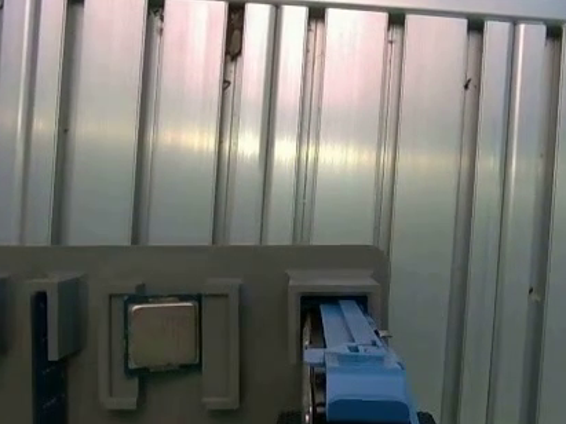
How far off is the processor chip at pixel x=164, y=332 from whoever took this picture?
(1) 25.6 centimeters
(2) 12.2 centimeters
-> 1
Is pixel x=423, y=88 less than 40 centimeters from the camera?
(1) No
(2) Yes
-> 2
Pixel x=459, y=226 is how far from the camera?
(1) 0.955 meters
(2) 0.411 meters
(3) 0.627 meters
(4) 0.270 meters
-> 4
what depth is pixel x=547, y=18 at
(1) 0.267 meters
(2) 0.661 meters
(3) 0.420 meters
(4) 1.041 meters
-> 1
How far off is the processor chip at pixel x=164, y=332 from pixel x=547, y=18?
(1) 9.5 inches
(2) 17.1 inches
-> 1
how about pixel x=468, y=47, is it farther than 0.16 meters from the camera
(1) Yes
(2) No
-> 1
